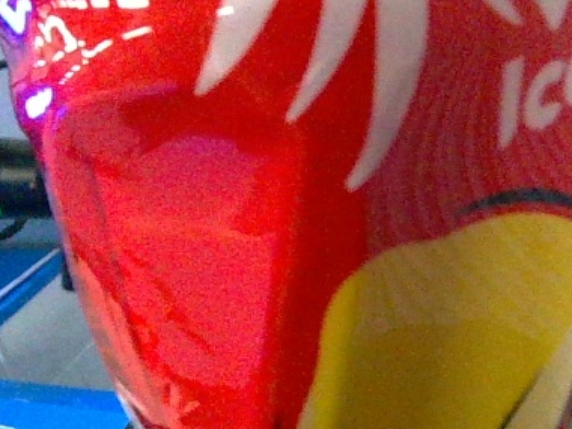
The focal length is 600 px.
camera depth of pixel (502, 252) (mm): 62
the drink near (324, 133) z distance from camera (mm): 56
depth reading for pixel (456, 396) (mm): 64
